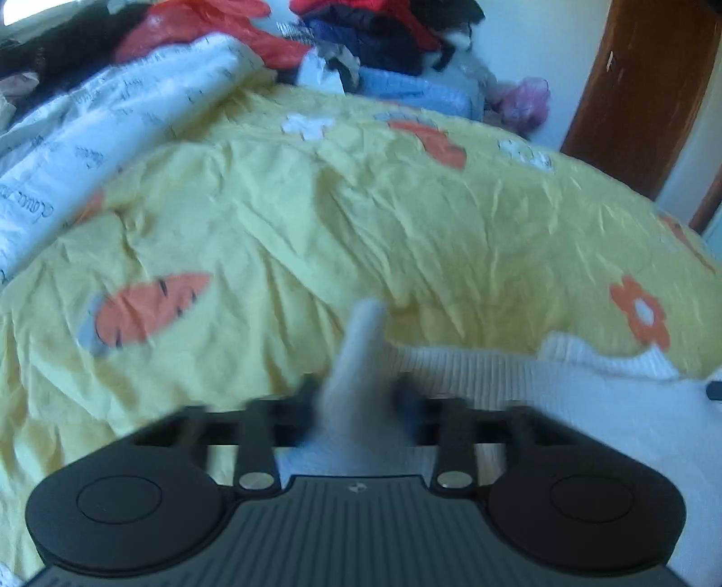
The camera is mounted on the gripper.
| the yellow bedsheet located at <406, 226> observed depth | 258 mm. |
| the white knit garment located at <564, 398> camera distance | 146 mm. |
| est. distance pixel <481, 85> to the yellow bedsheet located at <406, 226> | 1590 mm. |
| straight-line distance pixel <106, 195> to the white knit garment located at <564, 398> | 355 mm. |
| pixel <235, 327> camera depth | 174 mm. |
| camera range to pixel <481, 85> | 1339 mm. |
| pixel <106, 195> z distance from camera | 218 mm. |
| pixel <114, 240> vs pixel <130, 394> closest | Pixel <130, 394>. |
